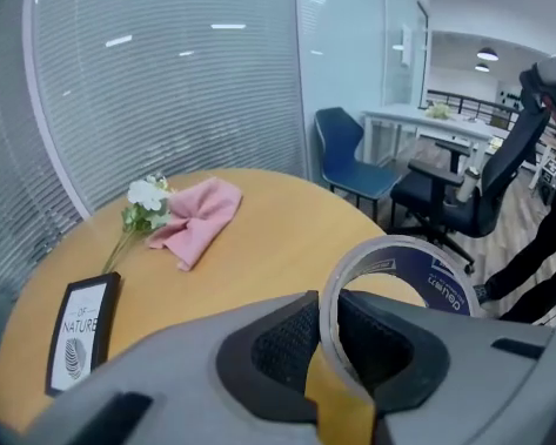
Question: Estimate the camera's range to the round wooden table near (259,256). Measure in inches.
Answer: ~10.5 inches

